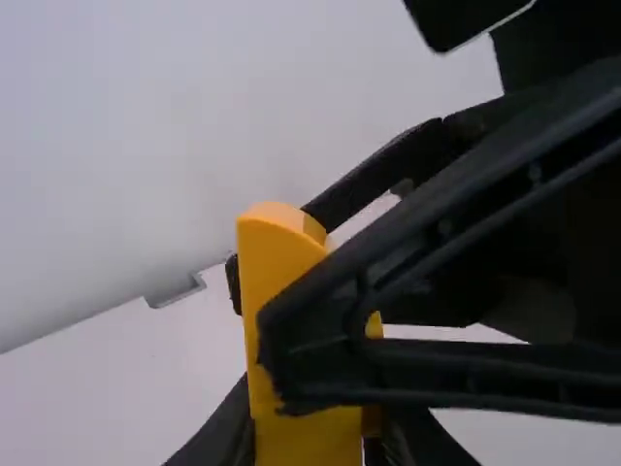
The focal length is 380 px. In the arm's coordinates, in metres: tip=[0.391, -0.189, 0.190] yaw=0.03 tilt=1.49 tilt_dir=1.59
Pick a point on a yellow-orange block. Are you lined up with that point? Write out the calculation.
Yellow-orange block: at (277, 264)
Where the gripper would land if it went straight down: (320, 374)
Offset right in the picture: about -0.008 m
Offset up in the picture: about -0.013 m, after correcting for the viewing angle (in raw pixels, the point is above the landing spot)
Picture right, in the arm's axes = (cos(yaw), sin(yaw)) = (cos(0.03), sin(0.03)) = (1.000, 0.030)
Picture up, in the arm's axes = (-sin(yaw), cos(yaw)) = (-0.030, 1.000)
Move = offset right * picture right + offset up * picture up = -0.008 * (1.000, 0.030) + (-0.013) * (-0.030, 1.000) = (-0.008, -0.013) m
Goal = tip + move = (0.391, -0.189) + (-0.008, -0.013) = (0.383, -0.202) m
Length of the move = sqrt((-0.008)^2 + (-0.013)^2) = 0.015 m
Lined up (within 0.02 m)? 0.015 < 0.02, so yes
